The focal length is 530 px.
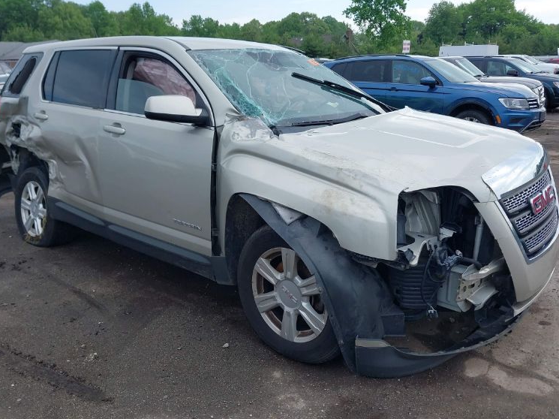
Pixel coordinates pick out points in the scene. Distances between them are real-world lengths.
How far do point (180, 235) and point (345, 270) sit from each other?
1.39 meters

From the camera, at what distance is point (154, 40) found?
398 cm

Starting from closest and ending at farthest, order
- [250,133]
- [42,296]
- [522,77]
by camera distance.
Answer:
[250,133] < [42,296] < [522,77]

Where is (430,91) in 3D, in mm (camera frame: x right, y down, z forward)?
(2915, -2271, 10146)

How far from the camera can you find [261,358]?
335 cm

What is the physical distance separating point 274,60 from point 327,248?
193cm

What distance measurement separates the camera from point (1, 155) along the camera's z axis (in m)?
5.71

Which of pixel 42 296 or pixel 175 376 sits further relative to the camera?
pixel 42 296

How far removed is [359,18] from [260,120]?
37.2 m

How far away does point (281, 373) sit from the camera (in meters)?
3.18

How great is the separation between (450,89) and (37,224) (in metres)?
7.77

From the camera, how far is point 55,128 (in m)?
4.66

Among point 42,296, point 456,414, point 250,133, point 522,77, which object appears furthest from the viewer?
point 522,77

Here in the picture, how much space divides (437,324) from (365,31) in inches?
1486

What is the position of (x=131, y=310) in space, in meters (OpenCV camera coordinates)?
(-1.12, 0.77, 4.01)

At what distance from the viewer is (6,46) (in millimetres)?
38676

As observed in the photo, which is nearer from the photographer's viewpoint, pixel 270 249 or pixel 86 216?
pixel 270 249

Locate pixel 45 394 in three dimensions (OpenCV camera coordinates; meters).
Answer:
(-1.34, 1.06, 3.01)

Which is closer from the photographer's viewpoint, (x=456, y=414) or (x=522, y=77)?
(x=456, y=414)

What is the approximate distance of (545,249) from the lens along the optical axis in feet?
10.1

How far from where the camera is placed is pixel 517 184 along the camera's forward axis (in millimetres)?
2951

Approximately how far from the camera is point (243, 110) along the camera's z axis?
11.3 ft

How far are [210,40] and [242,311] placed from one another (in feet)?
7.10
